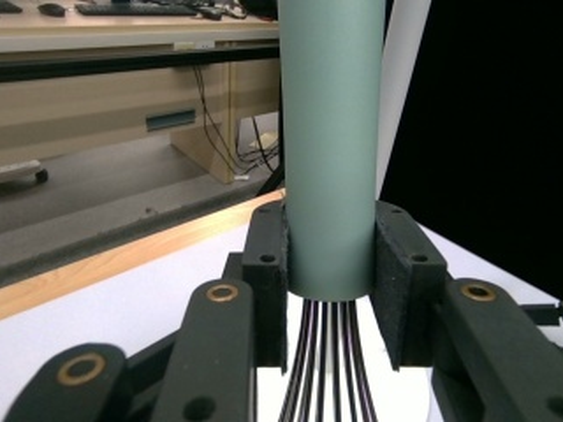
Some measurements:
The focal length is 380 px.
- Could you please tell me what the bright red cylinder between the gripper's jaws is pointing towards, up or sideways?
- It's upright, but pale green, not red.
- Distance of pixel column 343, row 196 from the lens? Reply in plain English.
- Depth: 8.9 cm.
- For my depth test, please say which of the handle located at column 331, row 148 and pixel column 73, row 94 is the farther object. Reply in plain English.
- The more distant is pixel column 73, row 94.
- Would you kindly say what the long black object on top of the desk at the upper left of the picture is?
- A keyboard.
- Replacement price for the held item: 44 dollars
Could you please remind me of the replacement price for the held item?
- The replacement price is 44 dollars.
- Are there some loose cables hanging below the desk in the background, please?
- Yes, there are.
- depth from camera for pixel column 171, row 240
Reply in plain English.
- 57.2 cm or so.
